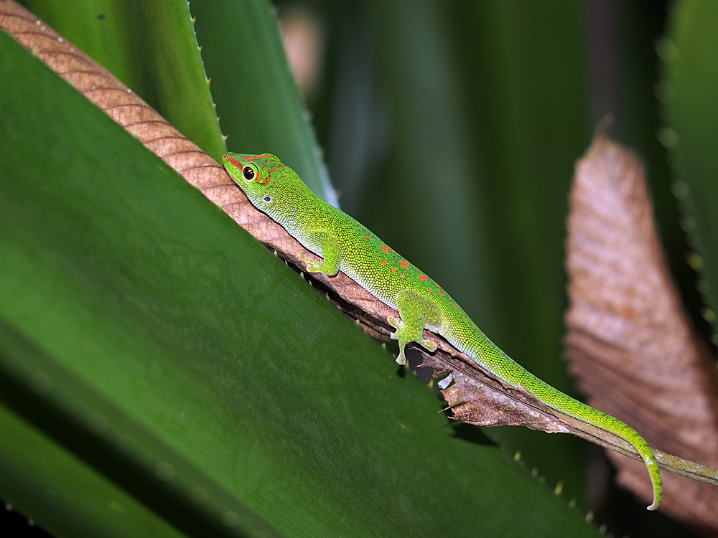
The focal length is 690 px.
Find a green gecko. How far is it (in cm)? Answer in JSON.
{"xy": [402, 285], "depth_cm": 26.6}
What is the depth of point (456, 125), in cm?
29.1
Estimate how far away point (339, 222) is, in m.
0.264
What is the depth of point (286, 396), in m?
0.170
